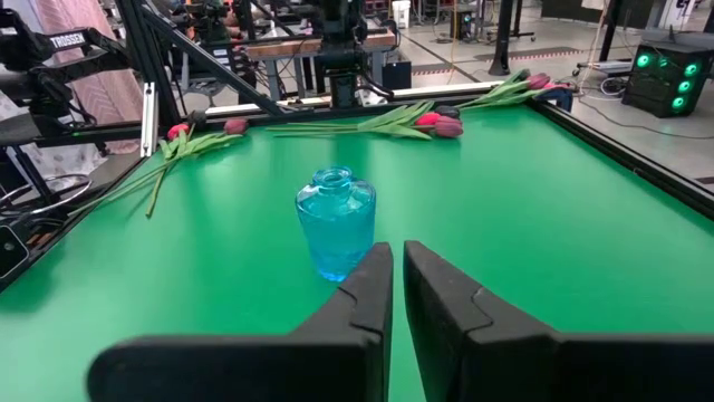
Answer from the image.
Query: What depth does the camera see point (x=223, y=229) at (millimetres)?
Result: In this image, the depth of point (x=223, y=229) is roughly 425 millimetres.
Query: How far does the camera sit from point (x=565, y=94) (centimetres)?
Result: Point (x=565, y=94) lies at roughly 68 centimetres from the camera.
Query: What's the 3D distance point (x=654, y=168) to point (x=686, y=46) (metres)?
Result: The direct distance between point (x=654, y=168) and point (x=686, y=46) works out to 3.36 metres.
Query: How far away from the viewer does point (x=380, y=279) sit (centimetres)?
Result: The range from the camera to point (x=380, y=279) is 8 centimetres.
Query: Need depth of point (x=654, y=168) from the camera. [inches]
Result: The distance between the lens and point (x=654, y=168) is 17 inches.
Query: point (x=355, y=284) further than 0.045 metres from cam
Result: yep
